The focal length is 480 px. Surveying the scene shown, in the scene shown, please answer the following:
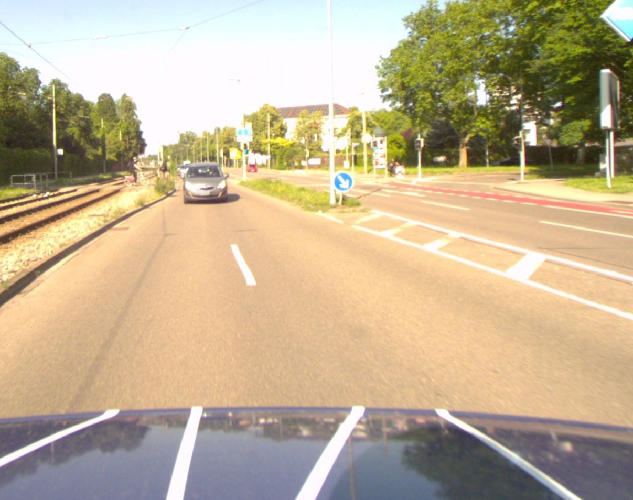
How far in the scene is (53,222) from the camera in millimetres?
12692

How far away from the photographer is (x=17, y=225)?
12552 millimetres

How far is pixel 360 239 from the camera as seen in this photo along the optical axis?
10340mm

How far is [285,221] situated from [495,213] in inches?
254

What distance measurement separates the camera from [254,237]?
10478mm

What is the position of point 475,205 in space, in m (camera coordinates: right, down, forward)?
(5.14, -1.67, 18.29)

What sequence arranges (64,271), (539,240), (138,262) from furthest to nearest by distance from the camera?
(539,240)
(138,262)
(64,271)

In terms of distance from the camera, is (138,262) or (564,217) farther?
(564,217)

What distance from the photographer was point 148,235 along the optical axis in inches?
427

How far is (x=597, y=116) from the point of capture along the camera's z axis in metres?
31.8

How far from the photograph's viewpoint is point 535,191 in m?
24.1

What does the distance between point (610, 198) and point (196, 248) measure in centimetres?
1697

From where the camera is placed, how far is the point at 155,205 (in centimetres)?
1791

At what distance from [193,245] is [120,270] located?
2.45 m

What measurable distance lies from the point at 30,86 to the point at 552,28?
46.5 m

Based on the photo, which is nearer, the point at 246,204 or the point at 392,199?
the point at 246,204

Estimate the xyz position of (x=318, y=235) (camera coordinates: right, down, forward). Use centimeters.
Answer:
(-8, -33, 1082)

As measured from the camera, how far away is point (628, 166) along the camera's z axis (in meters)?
35.5

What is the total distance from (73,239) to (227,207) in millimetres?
7657

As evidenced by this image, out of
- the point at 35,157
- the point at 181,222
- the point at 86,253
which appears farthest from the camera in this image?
the point at 35,157

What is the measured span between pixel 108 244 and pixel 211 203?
10.1m

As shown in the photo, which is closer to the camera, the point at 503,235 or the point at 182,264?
the point at 182,264

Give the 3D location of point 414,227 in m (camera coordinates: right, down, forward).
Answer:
(2.09, -0.59, 12.14)
